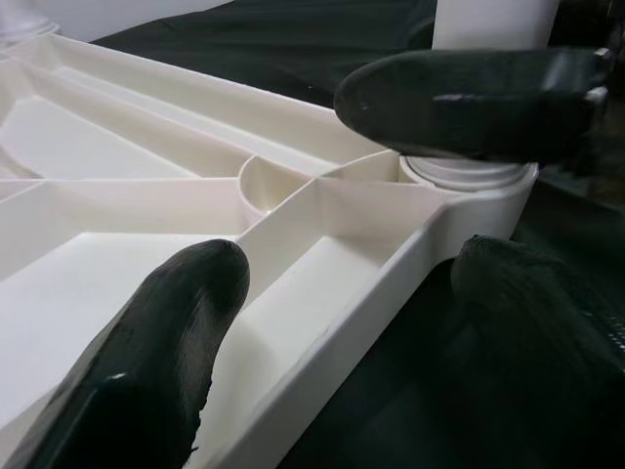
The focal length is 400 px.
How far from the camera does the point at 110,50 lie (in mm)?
170

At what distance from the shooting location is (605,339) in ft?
0.170

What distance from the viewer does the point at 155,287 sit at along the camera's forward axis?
0.204 feet

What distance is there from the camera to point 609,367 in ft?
0.163

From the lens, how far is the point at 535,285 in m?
0.064

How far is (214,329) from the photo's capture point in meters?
0.071

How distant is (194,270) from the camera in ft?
0.229

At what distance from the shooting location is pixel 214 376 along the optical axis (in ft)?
0.200

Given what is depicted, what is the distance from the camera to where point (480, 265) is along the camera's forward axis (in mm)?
79

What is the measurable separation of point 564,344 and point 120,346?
61mm

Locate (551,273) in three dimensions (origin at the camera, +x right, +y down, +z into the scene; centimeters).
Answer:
(3.8, 0.6, 6.4)

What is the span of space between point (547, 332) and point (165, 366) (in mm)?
55

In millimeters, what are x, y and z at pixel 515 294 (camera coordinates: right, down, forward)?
(34, 10, 68)

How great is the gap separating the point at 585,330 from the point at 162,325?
5.9 centimetres

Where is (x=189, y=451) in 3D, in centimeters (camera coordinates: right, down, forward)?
(-1.9, 3.2, 5.8)
